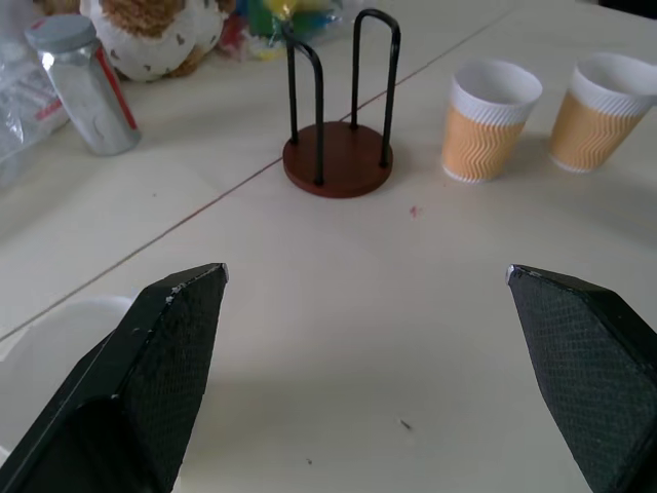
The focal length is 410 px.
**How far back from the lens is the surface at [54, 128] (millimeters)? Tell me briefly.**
366 millimetres from the camera.

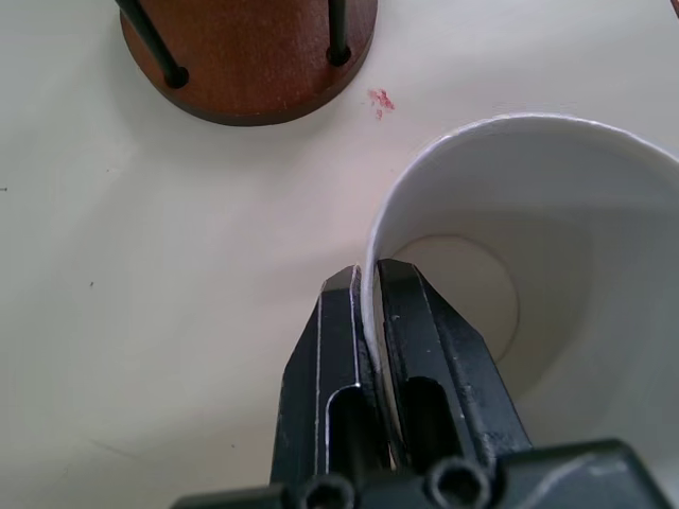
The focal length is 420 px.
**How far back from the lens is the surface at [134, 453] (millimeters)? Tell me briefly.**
128 millimetres from the camera.

